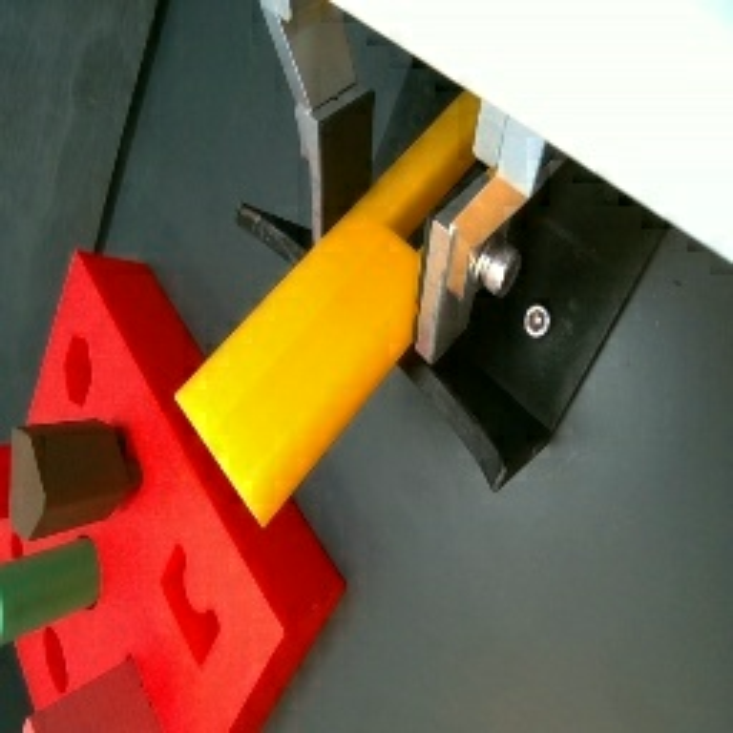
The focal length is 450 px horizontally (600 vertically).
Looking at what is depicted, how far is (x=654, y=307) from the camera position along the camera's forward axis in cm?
16.2

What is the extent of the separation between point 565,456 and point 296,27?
150 mm

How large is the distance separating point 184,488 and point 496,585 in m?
0.154

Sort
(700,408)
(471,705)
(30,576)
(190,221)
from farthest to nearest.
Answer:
(190,221) → (30,576) → (471,705) → (700,408)

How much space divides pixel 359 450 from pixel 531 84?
0.176 meters

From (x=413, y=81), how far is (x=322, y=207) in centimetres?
8.5

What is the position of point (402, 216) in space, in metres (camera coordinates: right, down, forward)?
(0.015, -0.039, 0.154)

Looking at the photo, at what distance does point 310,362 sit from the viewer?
127mm

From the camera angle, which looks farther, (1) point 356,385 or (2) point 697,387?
(2) point 697,387

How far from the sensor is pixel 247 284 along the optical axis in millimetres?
272

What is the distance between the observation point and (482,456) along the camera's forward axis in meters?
0.126

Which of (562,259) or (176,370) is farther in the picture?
(176,370)

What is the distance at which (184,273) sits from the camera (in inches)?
11.99

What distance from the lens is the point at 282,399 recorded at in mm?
123

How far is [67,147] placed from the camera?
0.326 meters

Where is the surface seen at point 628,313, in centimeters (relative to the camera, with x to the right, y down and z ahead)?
(10.1, -1.6, 16.6)

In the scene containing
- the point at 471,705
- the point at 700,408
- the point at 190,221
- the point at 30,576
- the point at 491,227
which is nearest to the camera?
the point at 491,227

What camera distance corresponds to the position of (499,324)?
0.184 metres

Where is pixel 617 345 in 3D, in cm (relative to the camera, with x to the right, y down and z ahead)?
(9.8, -0.7, 16.8)

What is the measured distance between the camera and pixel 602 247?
16.4 centimetres

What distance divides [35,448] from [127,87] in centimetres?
21.0

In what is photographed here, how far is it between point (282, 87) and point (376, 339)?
177 mm

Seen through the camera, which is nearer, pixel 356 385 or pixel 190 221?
pixel 356 385
